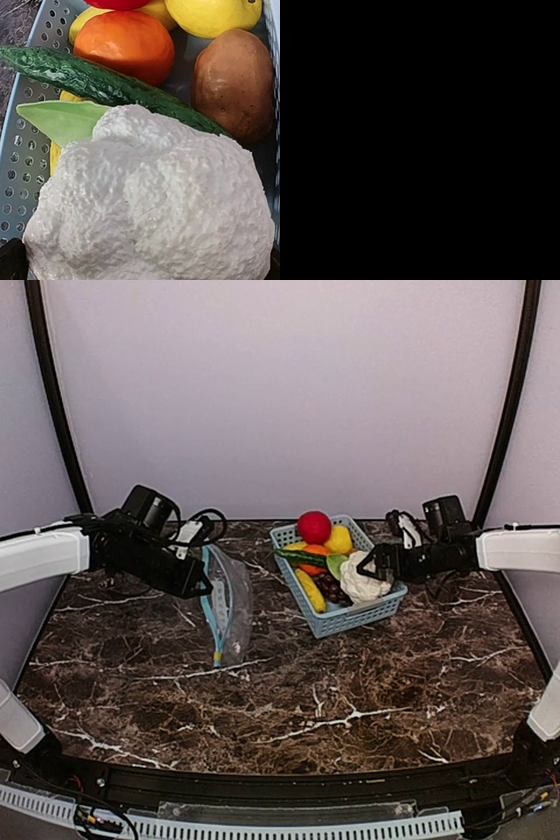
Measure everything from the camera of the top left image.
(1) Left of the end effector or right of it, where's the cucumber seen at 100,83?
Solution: left
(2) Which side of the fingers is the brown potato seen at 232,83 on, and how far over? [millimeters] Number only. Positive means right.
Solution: 53
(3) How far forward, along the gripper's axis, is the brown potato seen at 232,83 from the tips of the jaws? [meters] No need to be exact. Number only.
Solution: 0.07
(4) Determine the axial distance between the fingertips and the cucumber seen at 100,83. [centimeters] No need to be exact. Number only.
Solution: 9
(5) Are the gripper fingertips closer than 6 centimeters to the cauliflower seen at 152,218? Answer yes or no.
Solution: yes
